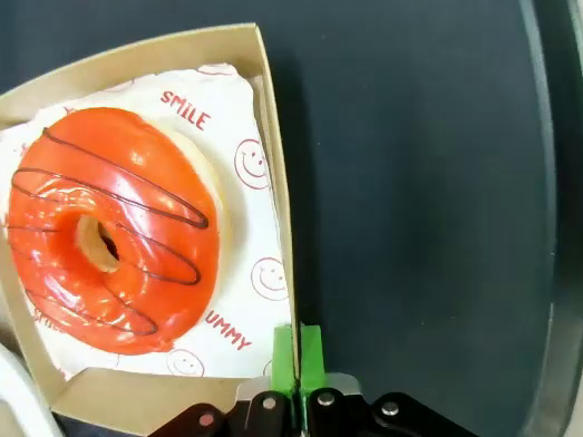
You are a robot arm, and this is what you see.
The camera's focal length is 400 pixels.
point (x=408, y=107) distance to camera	0.135 m
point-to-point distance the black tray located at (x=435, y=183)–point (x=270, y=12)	0.086 m
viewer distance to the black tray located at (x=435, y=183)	0.139 m
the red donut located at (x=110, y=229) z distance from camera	0.120 m
